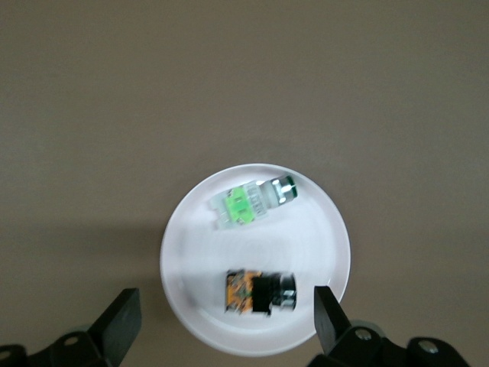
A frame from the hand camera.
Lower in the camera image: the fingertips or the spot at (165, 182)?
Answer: The fingertips.
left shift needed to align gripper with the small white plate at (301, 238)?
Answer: no
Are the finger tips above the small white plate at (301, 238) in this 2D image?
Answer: No.
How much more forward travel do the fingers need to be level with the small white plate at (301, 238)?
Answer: About 0.141 metres.
